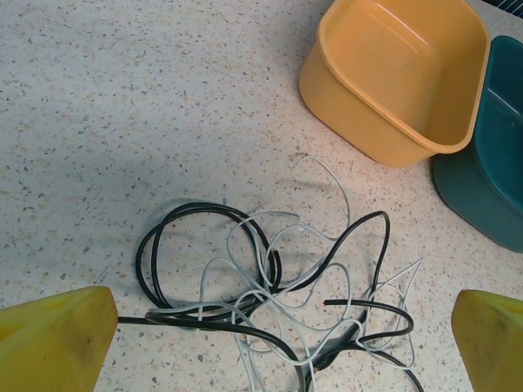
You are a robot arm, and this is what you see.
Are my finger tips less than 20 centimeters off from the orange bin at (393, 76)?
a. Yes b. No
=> b. No
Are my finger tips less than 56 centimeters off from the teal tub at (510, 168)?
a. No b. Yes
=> b. Yes
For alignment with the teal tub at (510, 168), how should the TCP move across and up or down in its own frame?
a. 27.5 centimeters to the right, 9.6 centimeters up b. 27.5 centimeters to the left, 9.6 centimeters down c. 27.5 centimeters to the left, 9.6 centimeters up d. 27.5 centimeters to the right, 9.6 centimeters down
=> d. 27.5 centimeters to the right, 9.6 centimeters down
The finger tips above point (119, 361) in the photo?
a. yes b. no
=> a. yes
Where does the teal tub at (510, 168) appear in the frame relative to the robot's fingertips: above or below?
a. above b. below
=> a. above
